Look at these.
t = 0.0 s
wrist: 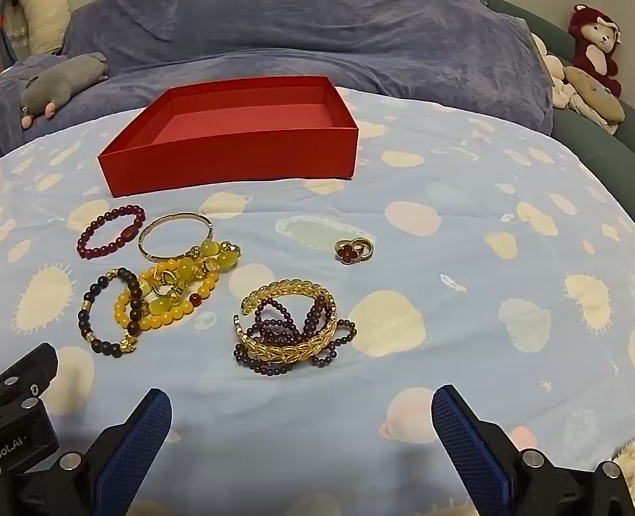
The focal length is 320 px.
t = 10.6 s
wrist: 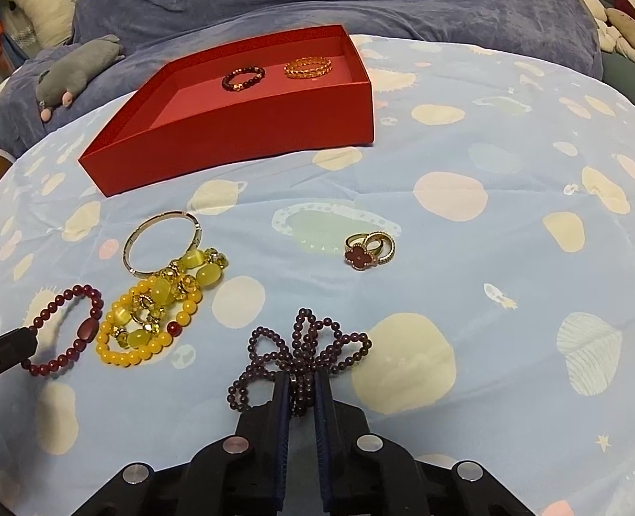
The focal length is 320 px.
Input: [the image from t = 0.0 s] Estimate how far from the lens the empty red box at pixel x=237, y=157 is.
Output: 270 millimeters
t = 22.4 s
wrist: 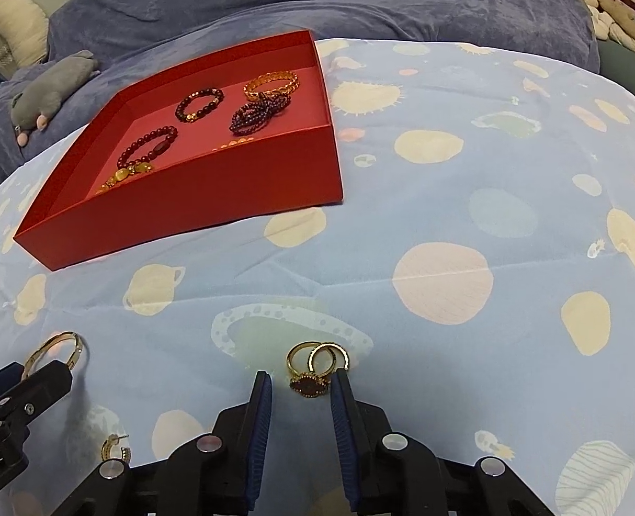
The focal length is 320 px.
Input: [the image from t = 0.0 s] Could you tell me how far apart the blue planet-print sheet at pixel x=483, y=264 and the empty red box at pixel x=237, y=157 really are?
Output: 218 millimeters
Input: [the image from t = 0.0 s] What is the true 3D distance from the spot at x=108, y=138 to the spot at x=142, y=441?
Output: 495 millimeters
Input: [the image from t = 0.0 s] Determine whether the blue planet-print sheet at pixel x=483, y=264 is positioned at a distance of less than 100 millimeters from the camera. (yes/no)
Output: No
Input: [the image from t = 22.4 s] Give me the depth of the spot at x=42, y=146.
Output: 770 millimeters
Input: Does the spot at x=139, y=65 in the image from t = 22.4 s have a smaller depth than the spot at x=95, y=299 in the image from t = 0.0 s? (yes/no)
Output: No
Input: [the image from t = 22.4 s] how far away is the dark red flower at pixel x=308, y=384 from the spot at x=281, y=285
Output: 51 millimeters
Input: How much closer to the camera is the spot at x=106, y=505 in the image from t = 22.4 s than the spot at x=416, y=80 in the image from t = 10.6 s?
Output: 258 millimeters
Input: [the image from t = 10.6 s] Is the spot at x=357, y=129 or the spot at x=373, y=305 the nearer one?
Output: The spot at x=373, y=305
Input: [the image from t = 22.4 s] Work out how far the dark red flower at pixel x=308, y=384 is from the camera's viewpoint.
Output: 123 millimeters
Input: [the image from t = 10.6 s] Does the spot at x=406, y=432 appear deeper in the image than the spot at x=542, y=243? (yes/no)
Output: No
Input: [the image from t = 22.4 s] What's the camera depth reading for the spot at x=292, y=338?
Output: 137 millimeters
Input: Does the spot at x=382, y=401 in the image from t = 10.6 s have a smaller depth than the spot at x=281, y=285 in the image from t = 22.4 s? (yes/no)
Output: Yes
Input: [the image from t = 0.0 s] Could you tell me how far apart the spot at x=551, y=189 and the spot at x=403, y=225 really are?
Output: 266 millimeters
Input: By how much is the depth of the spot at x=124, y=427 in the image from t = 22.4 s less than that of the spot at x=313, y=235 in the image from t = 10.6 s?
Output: 60 millimeters
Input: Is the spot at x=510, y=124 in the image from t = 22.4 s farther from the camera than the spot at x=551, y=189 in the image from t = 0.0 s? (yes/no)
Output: No
